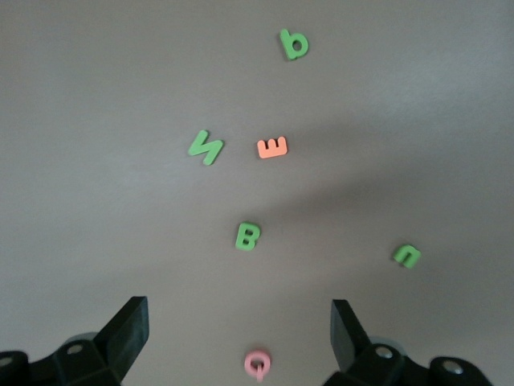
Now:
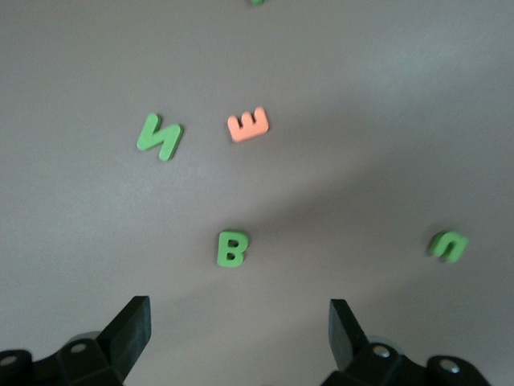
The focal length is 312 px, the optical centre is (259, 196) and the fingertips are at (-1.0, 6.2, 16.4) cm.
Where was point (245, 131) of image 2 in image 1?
[269, 152]
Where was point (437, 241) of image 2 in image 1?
[399, 251]
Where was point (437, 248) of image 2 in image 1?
[398, 256]
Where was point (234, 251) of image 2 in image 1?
[249, 238]
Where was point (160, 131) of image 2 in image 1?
[207, 143]
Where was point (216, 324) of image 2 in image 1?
[227, 292]
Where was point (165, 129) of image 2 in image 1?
[211, 142]
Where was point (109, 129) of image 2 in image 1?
[169, 137]
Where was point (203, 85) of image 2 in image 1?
[243, 114]
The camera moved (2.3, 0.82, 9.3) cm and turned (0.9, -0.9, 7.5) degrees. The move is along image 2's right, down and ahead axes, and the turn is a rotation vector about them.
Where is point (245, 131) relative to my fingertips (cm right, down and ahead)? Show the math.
Match in image 1: (269, 152)
Lens distortion: small
Corrected for the turn = (269, 152) rotated by (-0.9, 0.9, -7.5) degrees = (268, 156)
Disparity in y = 156 − 131 = 25 px
Pixels from centre = 156 − 196 = -40 px
Depth = (focal length × move down − pixels from centre × move ahead) / disparity = (312 × 0.82 − (-40) × 9.3) / 25 = (255.84 − (-372)) / 25 = 627.84 / 25 = 25.1 cm
Right of the camera = (x − centre x) × depth / focal length = (245 − 259) × 25.1 / 312 = -1.1 cm
Down from the camera = (y − centre y) × depth / focal length = (131 − 196) × 25.1 / 312 = -5.2 cm
From the fingertips = (right, down, depth) − fingertips = (-1.1, -5.2, 25.1) − (-1.0, 6.2, 16.4) = (-0.1, -11.4, 8.7) cm
Would closing now pinch that exact spot? no
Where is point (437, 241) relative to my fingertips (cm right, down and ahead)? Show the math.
Match in image 1: (399, 251)
Lens distortion: small
Corrected for the turn = (399, 251) rotated by (-0.9, 0.9, -7.5) degrees = (412, 237)
Disparity in x = 412 − 437 = -25 px
Pixels from centre = 412 − 259 = 153 px
Depth = (focal length × move right − pixels from centre × move ahead) / disparity = (312 × 2.3 − 153 × 9.3) / (-25) = (717.6 − 1422.9) / (-25) = -705.3 / (-25) = 28.2 cm
Right of the camera ≈ 16.3 cm
Down from the camera ≈ 4.1 cm
From the fingertips = (right, down, depth) − fingertips = (16.3, 4.1, 28.2) − (-1.0, 6.2, 16.4) = (17.3, -2.1, 11.8) cm
Would closing now pinch that exact spot? no
